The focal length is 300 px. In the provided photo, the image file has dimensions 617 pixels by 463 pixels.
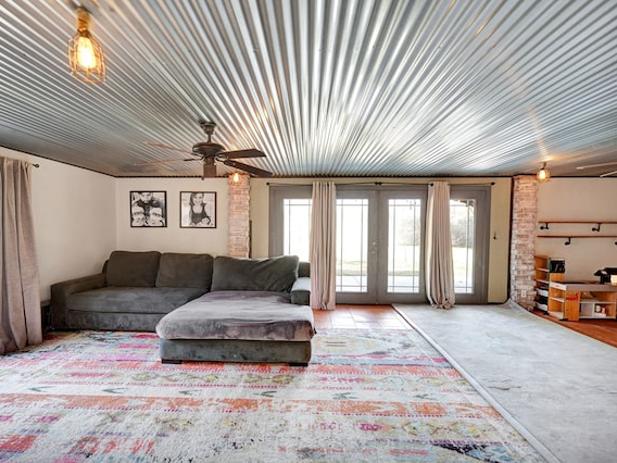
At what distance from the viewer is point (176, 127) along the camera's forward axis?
2785 millimetres

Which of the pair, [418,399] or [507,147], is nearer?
[418,399]

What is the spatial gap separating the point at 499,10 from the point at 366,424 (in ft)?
8.23

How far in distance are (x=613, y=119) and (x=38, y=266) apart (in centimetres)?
613

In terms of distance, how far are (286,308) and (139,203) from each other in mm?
3748

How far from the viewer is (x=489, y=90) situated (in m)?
2.06

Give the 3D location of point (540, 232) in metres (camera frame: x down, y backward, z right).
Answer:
(0.01, -5.14, 3.95)

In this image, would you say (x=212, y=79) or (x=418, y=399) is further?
(x=418, y=399)

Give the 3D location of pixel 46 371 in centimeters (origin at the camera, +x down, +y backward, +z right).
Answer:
(133, -276, -250)

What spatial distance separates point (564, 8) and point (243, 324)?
3.02 metres

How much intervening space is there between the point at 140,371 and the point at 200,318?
712mm

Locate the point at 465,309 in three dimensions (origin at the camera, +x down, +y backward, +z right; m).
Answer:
(1.30, -5.00, 2.62)

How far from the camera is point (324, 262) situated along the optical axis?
515cm

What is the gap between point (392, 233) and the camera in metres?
5.32

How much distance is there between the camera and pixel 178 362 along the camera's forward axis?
9.73ft

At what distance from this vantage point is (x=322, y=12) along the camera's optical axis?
1.33 meters

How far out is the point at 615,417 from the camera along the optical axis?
2.21 m

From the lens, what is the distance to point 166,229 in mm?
5375

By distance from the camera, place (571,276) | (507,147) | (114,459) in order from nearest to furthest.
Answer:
(114,459)
(507,147)
(571,276)

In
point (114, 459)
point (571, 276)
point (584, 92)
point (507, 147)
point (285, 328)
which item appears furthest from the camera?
point (571, 276)

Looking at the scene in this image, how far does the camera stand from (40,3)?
4.01 ft

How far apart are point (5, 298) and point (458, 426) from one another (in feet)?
15.1

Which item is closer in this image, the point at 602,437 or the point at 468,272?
the point at 602,437
